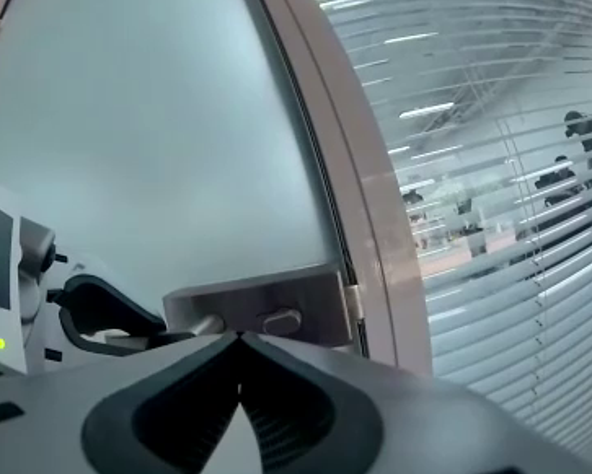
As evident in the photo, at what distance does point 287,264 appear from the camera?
0.813 ft

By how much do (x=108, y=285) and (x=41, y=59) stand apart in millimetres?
555

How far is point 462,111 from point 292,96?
0.182m

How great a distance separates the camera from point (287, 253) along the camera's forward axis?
0.247 meters

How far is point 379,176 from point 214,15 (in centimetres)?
30.2

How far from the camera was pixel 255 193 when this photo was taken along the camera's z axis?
0.249 m

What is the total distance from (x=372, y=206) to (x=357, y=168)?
3.5cm

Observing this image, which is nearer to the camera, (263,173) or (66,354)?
(66,354)

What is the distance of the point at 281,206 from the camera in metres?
0.247

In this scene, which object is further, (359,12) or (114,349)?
(359,12)

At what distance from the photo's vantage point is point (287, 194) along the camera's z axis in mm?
246

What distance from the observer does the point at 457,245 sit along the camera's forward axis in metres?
0.225

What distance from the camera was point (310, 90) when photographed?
21.4cm

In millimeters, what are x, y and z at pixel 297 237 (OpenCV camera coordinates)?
(2, 0, 246)

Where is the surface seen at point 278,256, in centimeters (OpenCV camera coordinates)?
(-1.8, 2.0, 24.8)

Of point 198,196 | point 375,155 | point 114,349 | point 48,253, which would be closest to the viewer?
point 48,253

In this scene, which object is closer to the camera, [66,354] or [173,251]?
[66,354]

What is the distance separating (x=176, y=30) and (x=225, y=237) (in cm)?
30.0

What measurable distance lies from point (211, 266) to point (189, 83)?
0.223m

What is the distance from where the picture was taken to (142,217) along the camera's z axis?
0.825 ft

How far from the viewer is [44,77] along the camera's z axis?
25.4cm

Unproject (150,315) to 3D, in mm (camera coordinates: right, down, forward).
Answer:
(-116, 68, 176)

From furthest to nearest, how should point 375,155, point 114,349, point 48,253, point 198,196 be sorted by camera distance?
point 198,196, point 375,155, point 114,349, point 48,253
